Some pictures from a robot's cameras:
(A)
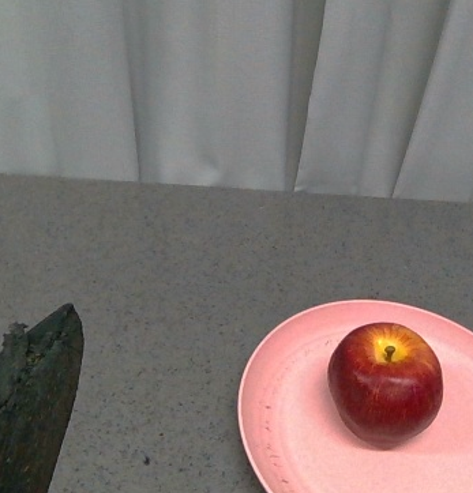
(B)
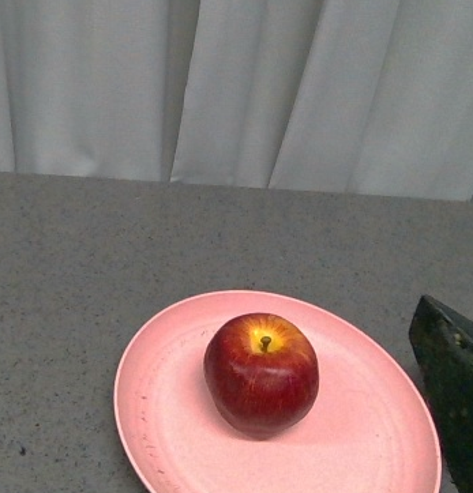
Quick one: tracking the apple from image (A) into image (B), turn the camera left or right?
Left.
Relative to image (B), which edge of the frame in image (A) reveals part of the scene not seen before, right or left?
Left.
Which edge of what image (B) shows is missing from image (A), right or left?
Right.
